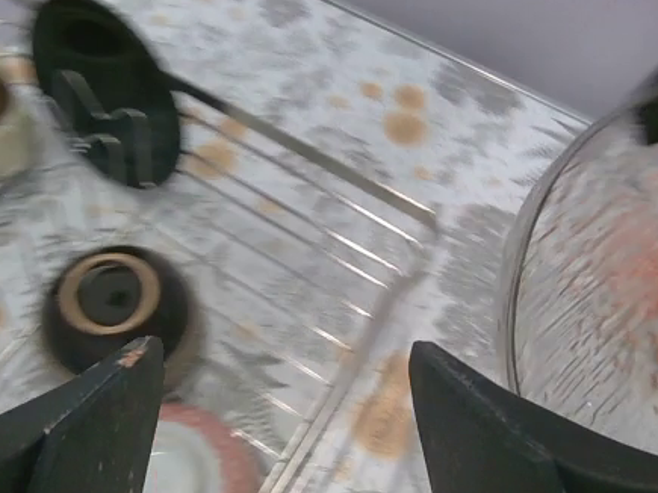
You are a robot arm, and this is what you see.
- Pulling the black plate at (79, 38) to centre it in the picture: is the trailing edge its left or right side?
- left
- To turn away from the black plate at (79, 38), should the wrist camera pan left or right?
- right
